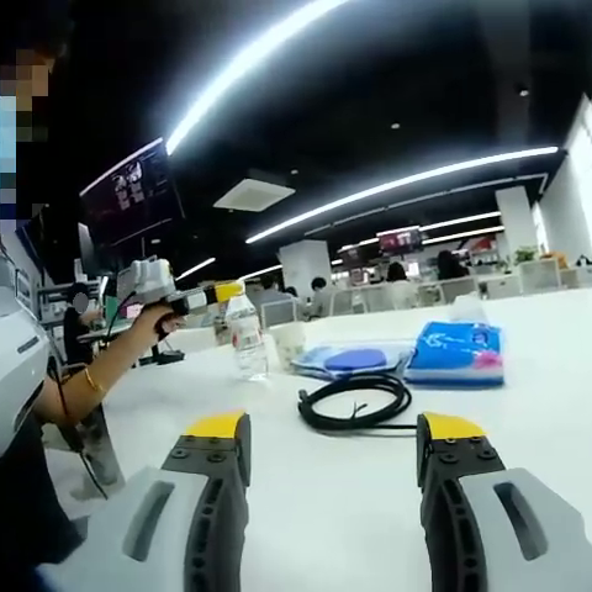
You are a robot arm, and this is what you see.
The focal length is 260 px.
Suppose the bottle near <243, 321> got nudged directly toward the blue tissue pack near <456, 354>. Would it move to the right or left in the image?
right
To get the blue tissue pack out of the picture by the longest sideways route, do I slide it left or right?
left
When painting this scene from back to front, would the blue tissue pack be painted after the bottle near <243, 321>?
yes
